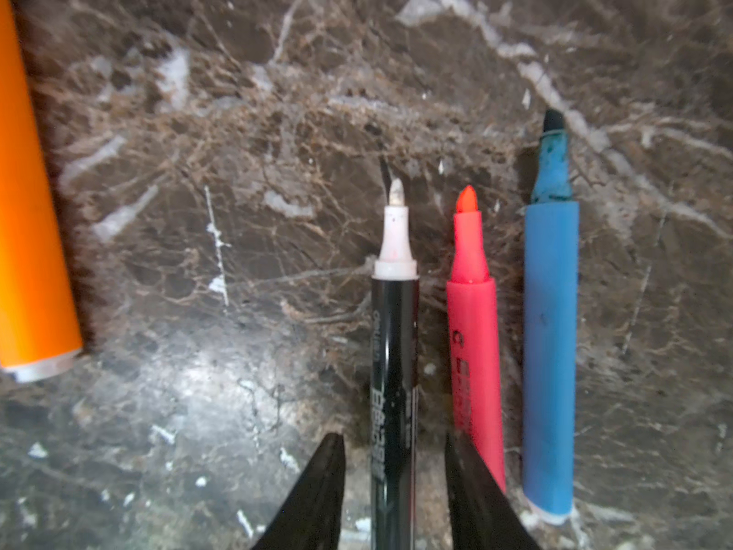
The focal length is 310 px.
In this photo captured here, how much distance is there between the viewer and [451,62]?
93mm

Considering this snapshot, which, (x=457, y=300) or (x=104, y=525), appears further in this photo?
(x=104, y=525)

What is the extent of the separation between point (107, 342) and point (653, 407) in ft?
0.624

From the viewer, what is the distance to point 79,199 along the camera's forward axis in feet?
0.331

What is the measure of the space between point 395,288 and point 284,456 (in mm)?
70

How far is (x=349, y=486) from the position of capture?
110 millimetres

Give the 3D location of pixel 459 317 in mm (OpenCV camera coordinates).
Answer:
(28, 12, 90)

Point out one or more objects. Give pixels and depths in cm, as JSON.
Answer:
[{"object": "blue pen", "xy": [550, 356], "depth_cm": 8.9}, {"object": "black pen", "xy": [394, 381], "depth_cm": 8.6}]

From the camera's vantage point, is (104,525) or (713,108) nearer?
(713,108)

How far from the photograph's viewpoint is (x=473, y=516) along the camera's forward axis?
0.208 ft

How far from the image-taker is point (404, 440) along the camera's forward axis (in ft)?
0.288

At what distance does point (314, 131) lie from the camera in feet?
0.317

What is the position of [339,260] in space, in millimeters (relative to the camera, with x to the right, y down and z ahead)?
(-8, -4, 101)

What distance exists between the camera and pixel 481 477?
0.071 m

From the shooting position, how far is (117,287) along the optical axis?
0.104 m

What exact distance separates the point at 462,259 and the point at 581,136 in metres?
0.057

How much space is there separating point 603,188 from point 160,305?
149 mm
